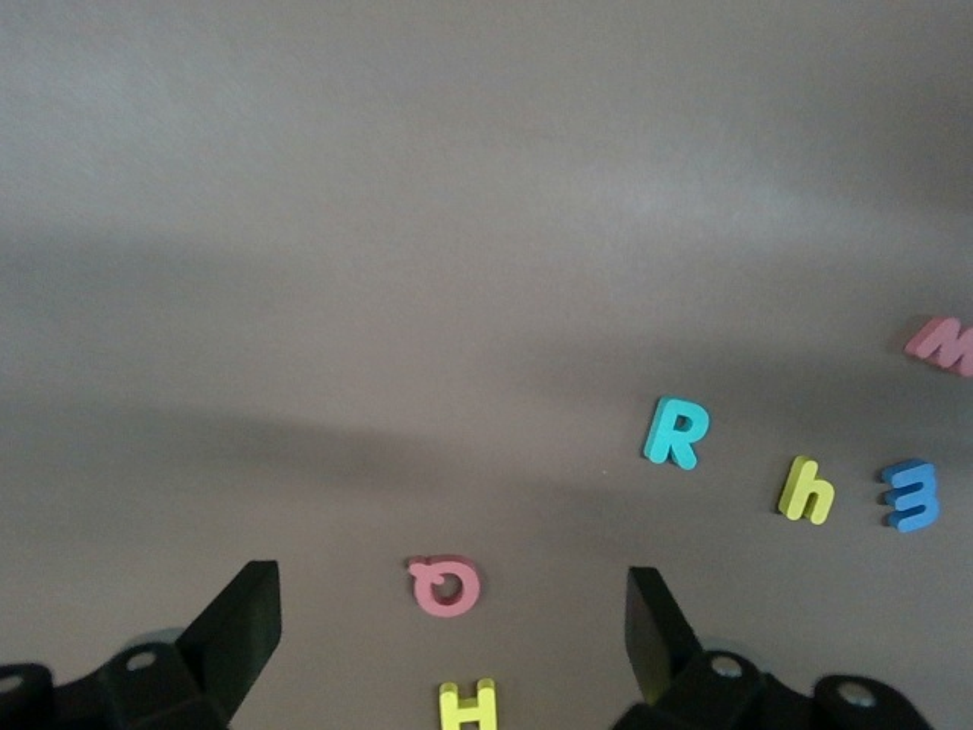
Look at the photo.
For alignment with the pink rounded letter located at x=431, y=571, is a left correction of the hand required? Yes.
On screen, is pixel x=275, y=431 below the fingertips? No.
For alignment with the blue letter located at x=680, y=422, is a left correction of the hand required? No.
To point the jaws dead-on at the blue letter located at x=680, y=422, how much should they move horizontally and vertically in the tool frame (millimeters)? right 105 / up 25
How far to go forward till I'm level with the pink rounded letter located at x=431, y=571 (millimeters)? 128
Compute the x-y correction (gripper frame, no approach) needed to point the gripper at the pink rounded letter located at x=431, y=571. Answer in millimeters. left 20 / down 50
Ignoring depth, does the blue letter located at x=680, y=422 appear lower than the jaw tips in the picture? No.
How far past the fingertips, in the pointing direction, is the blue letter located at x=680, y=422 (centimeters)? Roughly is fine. 14
